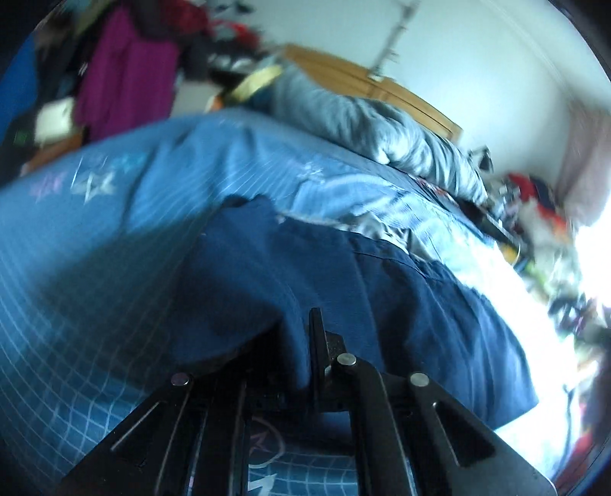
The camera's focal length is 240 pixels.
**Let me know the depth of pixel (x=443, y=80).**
111.8 centimeters.

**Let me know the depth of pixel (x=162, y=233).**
21.4 centimeters.

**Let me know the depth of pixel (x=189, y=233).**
22.9 centimeters.

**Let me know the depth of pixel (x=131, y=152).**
32.3 centimeters.

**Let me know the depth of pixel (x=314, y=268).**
23.3 centimeters.

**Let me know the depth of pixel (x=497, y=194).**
125.7 centimeters.

